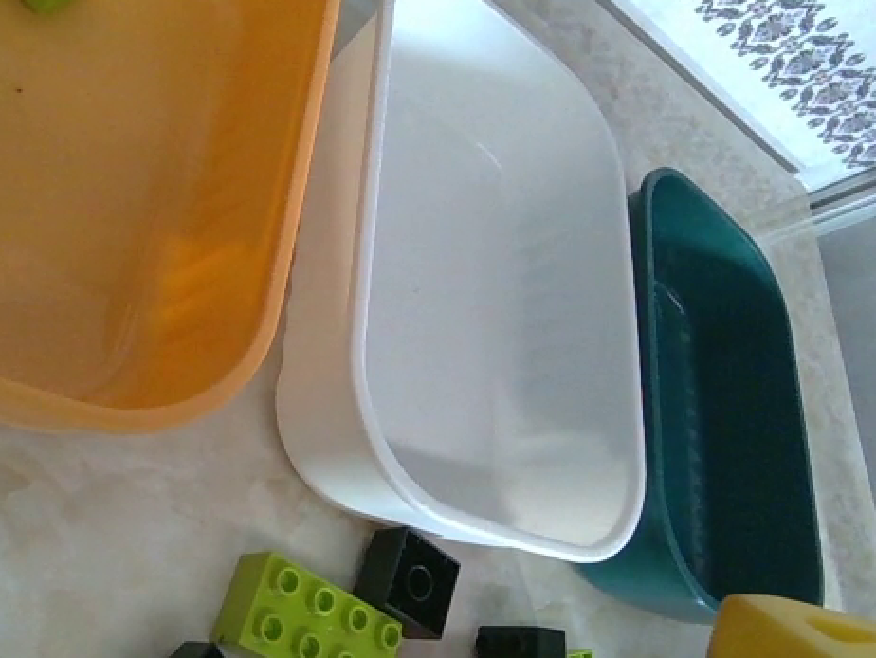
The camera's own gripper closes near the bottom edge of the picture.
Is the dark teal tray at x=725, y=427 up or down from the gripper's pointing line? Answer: The gripper should go down.
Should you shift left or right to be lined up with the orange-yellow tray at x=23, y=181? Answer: Left, that's it.
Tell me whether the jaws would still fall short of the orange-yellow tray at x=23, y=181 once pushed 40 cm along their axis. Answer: Nope
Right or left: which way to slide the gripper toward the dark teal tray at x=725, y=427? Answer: That's right.
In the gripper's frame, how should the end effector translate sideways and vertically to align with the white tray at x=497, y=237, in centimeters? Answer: Move the gripper 8.5 cm right and 4.7 cm down.
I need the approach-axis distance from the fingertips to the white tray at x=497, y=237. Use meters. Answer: 0.320 m from the fingertips.
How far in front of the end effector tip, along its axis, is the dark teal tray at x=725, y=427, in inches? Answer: I'd say 13.1 in.
